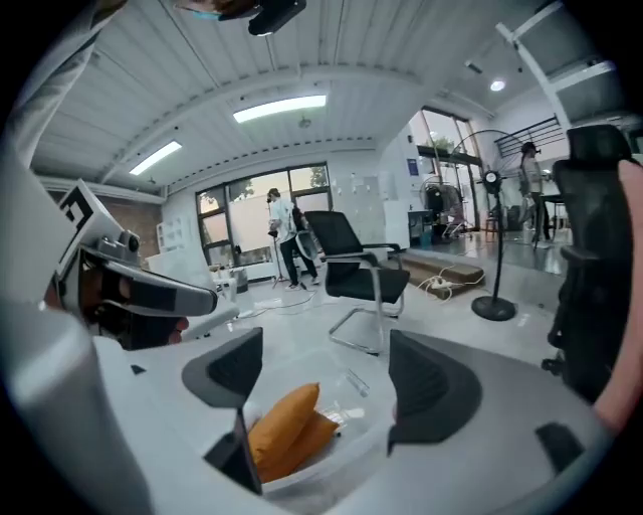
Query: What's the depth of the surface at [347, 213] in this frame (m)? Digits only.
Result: 2.98
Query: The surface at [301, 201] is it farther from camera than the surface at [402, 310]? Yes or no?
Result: yes
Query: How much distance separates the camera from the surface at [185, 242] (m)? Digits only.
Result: 3.13
